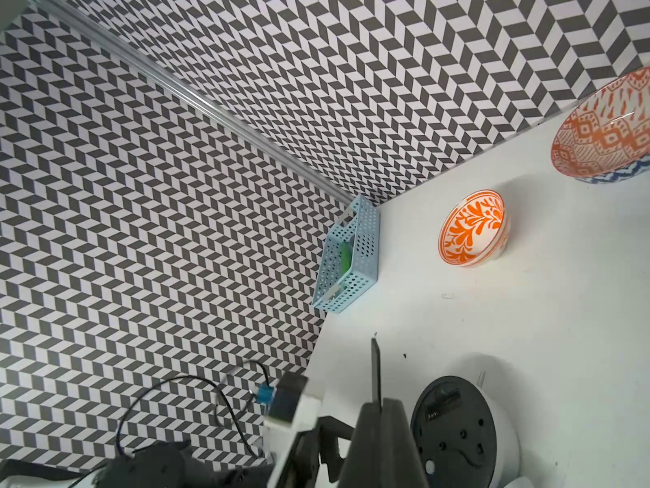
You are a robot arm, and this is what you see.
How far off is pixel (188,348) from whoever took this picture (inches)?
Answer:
28.1 in.
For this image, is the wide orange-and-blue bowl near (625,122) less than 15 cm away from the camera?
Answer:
Nope.
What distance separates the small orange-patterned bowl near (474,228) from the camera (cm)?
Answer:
38.3 cm.
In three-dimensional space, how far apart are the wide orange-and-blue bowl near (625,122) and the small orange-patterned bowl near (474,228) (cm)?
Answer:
19.2 cm.
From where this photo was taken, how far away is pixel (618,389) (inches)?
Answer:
7.4 in.
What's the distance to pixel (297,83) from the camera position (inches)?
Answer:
22.5 in.
